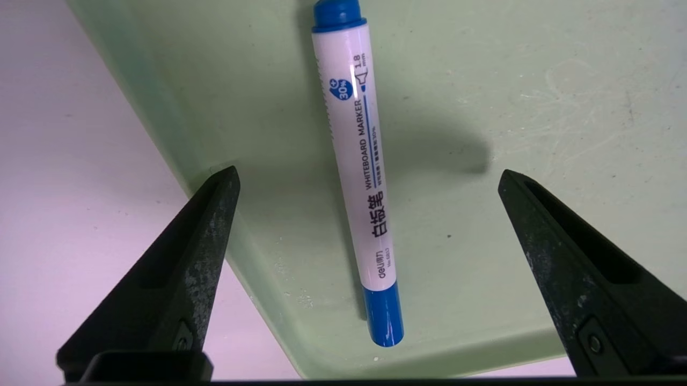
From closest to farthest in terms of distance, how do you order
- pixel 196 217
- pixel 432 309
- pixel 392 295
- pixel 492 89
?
pixel 196 217 → pixel 492 89 → pixel 392 295 → pixel 432 309

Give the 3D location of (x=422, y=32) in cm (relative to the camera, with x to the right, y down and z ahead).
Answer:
(2.5, -5.1, 10.9)

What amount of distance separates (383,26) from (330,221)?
7.5 centimetres

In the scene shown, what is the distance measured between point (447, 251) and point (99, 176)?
0.15 meters

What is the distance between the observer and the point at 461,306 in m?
0.17

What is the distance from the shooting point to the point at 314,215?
0.14m

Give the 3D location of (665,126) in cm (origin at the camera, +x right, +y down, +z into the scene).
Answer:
(12.0, -2.6, 12.7)

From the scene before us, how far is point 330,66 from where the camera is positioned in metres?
0.10

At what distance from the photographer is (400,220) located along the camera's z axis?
14.5 cm

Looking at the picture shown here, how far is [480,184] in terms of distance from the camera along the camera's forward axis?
0.14 m

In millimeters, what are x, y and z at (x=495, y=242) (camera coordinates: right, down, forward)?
(67, 21, 152)

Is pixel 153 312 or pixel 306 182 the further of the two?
pixel 306 182

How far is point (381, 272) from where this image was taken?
13.8 cm

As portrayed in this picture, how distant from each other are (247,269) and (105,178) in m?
0.07

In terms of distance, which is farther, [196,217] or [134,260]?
[134,260]

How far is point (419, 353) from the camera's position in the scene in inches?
7.49

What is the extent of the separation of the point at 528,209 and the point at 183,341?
0.10m

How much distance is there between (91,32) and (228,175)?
0.195 ft

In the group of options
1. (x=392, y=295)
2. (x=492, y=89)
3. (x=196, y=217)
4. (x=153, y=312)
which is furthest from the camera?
(x=392, y=295)

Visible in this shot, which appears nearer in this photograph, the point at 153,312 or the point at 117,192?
the point at 153,312

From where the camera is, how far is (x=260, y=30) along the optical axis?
0.11m

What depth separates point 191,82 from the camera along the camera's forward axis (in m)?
0.11

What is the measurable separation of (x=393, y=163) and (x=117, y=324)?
9.8 centimetres
